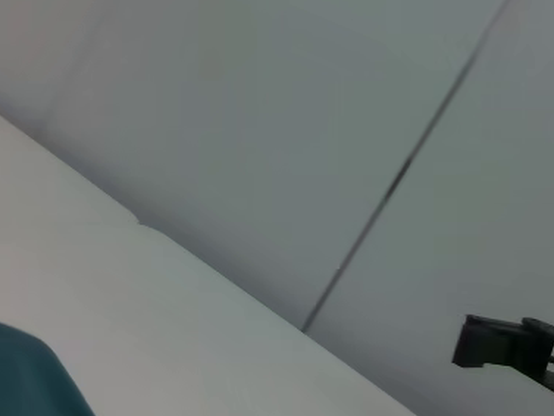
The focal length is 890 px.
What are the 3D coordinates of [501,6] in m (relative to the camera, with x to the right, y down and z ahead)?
(0.222, -0.199, 0.877)

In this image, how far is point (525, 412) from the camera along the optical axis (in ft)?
2.856

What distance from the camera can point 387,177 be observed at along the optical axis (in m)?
0.912

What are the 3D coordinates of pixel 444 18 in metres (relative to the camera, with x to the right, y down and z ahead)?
(0.169, -0.191, 0.893)

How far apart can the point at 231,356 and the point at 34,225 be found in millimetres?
196

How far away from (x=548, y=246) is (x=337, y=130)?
0.239m

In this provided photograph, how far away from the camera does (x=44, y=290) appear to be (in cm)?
63.7

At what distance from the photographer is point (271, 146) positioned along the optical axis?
950 millimetres

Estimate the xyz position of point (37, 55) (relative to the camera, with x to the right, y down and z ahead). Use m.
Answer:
(-0.277, -0.177, 1.034)

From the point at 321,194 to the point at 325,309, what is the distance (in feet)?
0.389

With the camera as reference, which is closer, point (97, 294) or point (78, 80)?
point (97, 294)

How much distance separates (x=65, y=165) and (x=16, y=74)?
0.149 meters

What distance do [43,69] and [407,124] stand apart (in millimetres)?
429

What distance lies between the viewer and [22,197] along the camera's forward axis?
31.22 inches

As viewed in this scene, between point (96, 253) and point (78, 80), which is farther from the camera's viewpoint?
point (78, 80)

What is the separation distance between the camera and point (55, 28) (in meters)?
1.028

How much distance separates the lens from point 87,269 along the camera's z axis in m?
0.720

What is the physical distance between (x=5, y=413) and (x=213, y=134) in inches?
21.56

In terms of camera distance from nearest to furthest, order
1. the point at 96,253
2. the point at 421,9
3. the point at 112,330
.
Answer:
the point at 112,330 → the point at 96,253 → the point at 421,9

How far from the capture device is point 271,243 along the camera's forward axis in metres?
0.949

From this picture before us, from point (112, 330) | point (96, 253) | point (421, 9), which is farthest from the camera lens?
point (421, 9)

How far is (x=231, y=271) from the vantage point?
37.74 inches

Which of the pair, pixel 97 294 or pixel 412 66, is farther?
pixel 412 66
